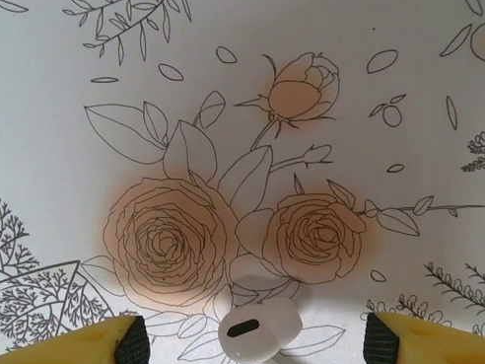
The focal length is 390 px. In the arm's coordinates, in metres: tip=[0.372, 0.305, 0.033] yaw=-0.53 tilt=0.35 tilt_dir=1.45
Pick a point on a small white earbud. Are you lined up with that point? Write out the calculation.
Small white earbud: pixel (254, 330)
Going straight down, the gripper lands at: (261, 313)
Offset right in the picture ≈ -0.002 m
Offset up in the picture ≈ -0.004 m
Picture right, in the arm's axes = (cos(yaw), sin(yaw)) = (cos(-0.53), sin(-0.53)) = (0.863, -0.506)
Picture up, in the arm's axes = (-sin(yaw), cos(yaw)) = (0.506, 0.863)
Move = offset right * picture right + offset up * picture up = -0.002 * (0.863, -0.506) + (-0.004) * (0.506, 0.863) = (-0.004, -0.002) m
New position = tip + move = (0.372, 0.305) + (-0.004, -0.002) = (0.368, 0.303) m
Length of the move = sqrt((-0.004)^2 + (-0.002)^2) = 0.004 m
Lined up (within 0.02 m)? 0.004 < 0.02, so yes
